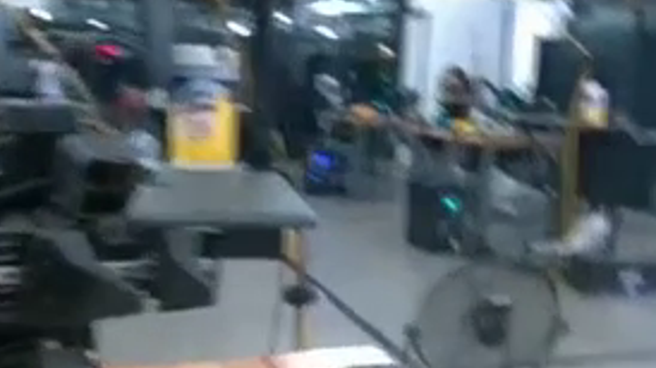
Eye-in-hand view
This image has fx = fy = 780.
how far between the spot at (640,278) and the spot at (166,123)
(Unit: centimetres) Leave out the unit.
386.6

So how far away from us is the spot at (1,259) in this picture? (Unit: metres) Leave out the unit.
0.474

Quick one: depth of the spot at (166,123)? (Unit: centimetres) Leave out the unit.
135.7

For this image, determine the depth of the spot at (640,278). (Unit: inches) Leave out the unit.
178.0

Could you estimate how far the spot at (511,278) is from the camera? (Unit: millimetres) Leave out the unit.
2762

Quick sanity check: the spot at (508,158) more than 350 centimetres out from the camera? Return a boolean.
true

